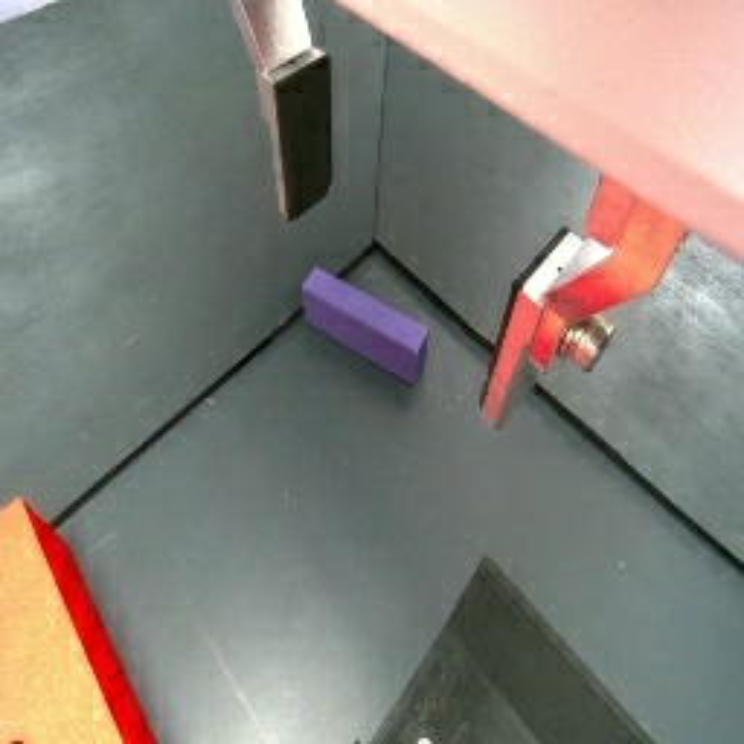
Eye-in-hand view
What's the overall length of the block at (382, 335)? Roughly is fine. 0.10 metres
